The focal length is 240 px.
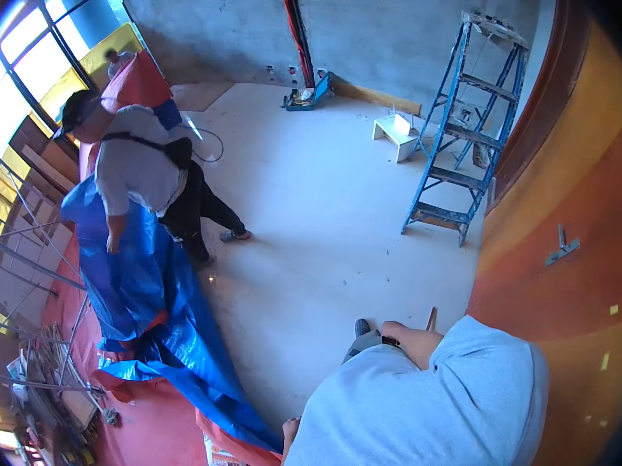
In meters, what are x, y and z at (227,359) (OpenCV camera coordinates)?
(-0.542, 0.822, 1.336)

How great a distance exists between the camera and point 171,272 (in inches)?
59.37

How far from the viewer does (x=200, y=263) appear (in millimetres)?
1612

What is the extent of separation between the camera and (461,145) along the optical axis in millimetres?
1606

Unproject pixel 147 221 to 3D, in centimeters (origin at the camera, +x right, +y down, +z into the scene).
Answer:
(-123.0, -9.8, 150.9)

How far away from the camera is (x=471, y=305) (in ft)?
4.36

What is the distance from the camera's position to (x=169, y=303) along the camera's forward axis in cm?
144.3

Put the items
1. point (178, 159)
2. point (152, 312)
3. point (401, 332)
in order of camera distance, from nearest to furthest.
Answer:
point (401, 332) < point (178, 159) < point (152, 312)

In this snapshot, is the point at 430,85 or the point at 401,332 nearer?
the point at 401,332

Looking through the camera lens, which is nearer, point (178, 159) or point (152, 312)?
point (178, 159)

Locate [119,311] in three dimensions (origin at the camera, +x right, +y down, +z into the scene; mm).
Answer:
(-1433, 578, 1297)

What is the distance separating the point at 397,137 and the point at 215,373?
222.6cm

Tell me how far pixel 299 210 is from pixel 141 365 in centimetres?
168.0

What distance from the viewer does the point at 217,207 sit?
150.7 centimetres

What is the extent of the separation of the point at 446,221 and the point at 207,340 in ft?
5.95

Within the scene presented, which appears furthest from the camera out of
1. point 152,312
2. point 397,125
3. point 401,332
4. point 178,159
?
point 397,125

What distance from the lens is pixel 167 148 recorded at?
32.14 inches

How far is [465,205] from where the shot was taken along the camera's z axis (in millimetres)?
2290

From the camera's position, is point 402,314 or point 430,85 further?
point 430,85

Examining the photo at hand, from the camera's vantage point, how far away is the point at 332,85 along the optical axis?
2423 millimetres

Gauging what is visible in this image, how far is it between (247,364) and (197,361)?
400mm

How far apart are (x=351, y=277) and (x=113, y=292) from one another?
1872 mm

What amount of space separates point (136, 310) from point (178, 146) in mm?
1237
